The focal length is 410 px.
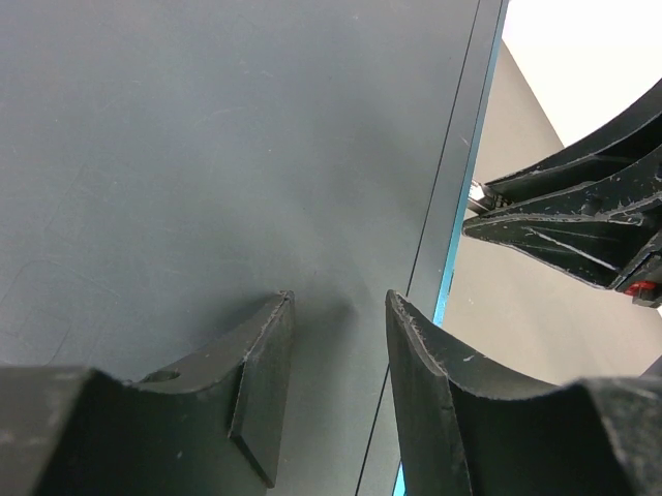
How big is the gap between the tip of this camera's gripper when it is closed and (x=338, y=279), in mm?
18

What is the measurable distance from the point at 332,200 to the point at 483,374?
4.35 inches

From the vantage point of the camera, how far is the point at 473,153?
21.0cm

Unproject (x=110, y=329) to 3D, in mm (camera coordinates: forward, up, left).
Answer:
(130, -26, 74)

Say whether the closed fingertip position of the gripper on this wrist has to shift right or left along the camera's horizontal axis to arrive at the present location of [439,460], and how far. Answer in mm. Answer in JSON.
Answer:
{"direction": "right", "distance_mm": 17}

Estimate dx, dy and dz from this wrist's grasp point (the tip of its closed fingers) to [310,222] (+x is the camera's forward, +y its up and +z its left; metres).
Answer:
(0.017, 0.030, 0.011)

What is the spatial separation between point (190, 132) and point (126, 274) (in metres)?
0.06

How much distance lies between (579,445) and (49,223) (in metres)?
0.15

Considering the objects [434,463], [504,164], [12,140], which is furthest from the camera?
[504,164]

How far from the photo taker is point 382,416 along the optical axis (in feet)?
0.53

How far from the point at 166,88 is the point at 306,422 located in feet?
0.45

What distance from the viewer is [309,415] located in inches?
5.90

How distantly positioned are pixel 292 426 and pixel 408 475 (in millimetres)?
56

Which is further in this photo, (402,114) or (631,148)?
(402,114)

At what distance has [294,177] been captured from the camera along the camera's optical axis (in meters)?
0.17

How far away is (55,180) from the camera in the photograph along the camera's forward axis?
0.13 m

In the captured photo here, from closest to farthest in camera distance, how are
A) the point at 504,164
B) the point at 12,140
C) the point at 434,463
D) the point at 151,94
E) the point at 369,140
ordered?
the point at 434,463 < the point at 12,140 < the point at 151,94 < the point at 369,140 < the point at 504,164

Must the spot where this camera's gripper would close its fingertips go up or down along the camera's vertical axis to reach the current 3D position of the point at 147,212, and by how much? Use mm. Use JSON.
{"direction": "up", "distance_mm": 32}

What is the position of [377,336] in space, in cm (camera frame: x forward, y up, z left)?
(16.7, -3.6, -1.7)

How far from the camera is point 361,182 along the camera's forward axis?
7.06 inches

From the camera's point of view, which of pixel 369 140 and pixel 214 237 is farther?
pixel 369 140

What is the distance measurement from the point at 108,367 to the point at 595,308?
70.7 cm

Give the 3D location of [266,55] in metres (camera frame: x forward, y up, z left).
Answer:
(0.175, 0.084, 0.030)

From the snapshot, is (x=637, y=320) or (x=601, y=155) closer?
(x=601, y=155)

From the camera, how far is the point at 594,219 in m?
0.16

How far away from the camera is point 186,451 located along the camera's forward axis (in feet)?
0.18

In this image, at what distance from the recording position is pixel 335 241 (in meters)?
0.17
